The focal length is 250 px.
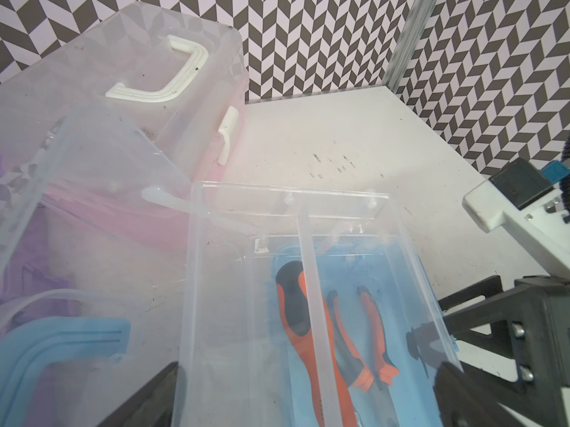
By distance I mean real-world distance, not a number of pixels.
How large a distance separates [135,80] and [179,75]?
40mm

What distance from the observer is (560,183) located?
0.157 meters

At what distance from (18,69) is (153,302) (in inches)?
13.11

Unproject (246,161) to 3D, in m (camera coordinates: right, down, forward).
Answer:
(-0.060, -0.077, 0.406)

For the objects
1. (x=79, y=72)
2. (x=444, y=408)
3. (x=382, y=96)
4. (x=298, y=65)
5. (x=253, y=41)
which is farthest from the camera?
(x=382, y=96)

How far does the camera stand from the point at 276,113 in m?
0.499

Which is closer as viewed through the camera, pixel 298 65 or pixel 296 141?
pixel 296 141

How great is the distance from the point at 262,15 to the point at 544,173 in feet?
1.448

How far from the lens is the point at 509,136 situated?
19.29 inches

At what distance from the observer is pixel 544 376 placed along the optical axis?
11.8 centimetres

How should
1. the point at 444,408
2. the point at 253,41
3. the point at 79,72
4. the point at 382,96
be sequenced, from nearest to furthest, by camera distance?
the point at 444,408, the point at 79,72, the point at 253,41, the point at 382,96

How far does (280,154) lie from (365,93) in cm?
32.8

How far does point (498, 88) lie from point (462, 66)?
0.287 feet

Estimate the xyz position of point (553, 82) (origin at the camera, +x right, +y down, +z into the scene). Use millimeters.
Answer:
(463, -213, 422)

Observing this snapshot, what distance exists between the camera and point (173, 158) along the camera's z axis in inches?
8.68

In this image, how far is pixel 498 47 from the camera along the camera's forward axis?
0.474m

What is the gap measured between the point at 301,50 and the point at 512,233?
47.5 cm

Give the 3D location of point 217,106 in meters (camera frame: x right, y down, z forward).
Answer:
(-0.078, -0.117, 0.302)

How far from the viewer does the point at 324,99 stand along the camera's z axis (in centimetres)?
55.8

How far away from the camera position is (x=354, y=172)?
1.442ft

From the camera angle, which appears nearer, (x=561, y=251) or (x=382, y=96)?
(x=561, y=251)

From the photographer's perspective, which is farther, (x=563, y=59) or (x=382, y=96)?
(x=382, y=96)

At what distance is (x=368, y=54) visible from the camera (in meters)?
0.592
